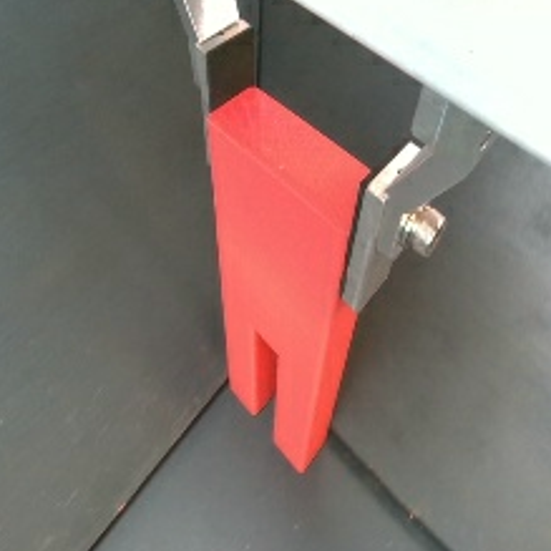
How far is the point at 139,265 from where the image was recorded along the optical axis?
21.9 cm

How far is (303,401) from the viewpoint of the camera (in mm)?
196

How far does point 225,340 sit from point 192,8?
0.499 feet

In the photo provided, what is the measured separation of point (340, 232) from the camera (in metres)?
0.126

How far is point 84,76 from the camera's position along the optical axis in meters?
0.204

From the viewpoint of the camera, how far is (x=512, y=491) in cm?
19.0

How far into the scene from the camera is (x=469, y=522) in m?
0.198

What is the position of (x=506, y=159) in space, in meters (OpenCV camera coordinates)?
(0.114, -0.043, 0.197)

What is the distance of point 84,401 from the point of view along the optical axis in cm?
20.2

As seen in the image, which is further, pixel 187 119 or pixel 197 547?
pixel 187 119

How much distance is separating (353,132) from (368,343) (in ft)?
0.303

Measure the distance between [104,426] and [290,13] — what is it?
21.8 cm

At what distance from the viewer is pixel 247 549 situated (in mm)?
211

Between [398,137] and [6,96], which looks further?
[398,137]

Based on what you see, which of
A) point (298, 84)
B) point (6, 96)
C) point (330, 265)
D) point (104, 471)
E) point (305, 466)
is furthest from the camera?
point (298, 84)

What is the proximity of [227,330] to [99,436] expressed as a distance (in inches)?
3.18

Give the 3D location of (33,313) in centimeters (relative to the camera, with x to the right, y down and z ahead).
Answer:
(-11.9, 1.4, 18.9)

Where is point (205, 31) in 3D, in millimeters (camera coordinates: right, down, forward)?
(-25, -65, 141)

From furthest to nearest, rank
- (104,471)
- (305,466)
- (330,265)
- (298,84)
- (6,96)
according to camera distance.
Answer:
(298,84) > (305,466) > (104,471) > (6,96) > (330,265)

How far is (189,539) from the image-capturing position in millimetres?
213

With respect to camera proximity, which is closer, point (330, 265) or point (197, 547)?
point (330, 265)

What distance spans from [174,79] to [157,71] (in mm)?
11

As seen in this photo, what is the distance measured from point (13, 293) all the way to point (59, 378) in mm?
38
